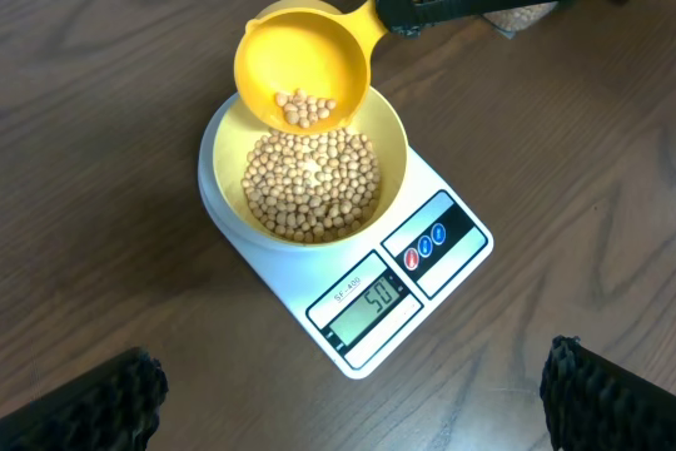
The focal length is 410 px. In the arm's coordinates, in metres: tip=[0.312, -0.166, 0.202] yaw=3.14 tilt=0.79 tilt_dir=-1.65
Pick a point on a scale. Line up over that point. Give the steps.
Scale: at (359, 290)
Going straight down, the gripper lands at: (329, 367)
Error right in the image ~ 0.019 m
Error up in the image ~ 0.052 m
Image right, in the arm's axes = (cos(yaw), sin(yaw)) = (cos(3.14), sin(3.14)) = (-1.000, 0.002)
Image up, in the arm's axes = (-sin(yaw), cos(yaw)) = (-0.002, -1.000)
Move = error right * image right + error up * image up = 0.019 * (-1.000, 0.002) + 0.052 * (-0.002, -1.000) = (-0.019, -0.052) m
Goal = tip + move = (0.312, -0.166) + (-0.019, -0.052) = (0.293, -0.218) m
Distance to move = sqrt((-0.019)**2 + (-0.052)**2) = 0.055 m
Lined up before moving (within 0.02 m)? 0.055 >= 0.02, so no
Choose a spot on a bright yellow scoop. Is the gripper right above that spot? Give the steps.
Bright yellow scoop: at (307, 44)
Going straight down, the gripper lands at: (329, 367)
Error right in the image ~ -0.018 m
Error up in the image ~ 0.144 m
Image right, in the arm's axes = (cos(yaw), sin(yaw)) = (cos(3.14), sin(3.14)) = (-1.000, 0.002)
Image up, in the arm's axes = (-sin(yaw), cos(yaw)) = (-0.002, -1.000)
Move = error right * image right + error up * image up = -0.018 * (-1.000, 0.002) + 0.144 * (-0.002, -1.000) = (0.018, -0.144) m
Goal = tip + move = (0.312, -0.166) + (0.018, -0.144) = (0.330, -0.310) m
Distance to move = sqrt(0.018**2 + (-0.144)**2) = 0.145 m
Lined up (within 0.02 m)? 0.145 >= 0.02, so no
